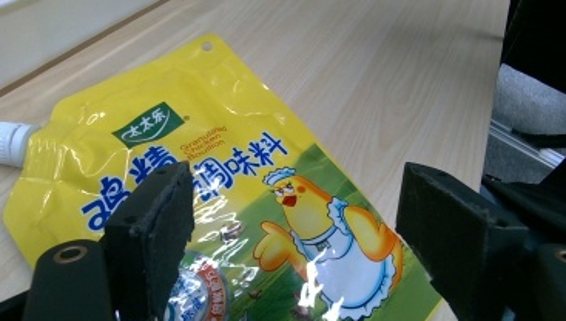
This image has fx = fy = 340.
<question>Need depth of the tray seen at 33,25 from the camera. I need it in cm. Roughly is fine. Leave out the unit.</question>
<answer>17</answer>
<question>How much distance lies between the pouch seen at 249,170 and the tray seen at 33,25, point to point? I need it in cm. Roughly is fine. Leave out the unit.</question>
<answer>13</answer>
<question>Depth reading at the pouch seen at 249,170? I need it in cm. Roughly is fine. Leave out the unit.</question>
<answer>17</answer>
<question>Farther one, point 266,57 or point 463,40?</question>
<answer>point 463,40</answer>
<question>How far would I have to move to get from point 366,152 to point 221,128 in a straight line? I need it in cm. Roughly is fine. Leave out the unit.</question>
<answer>10</answer>
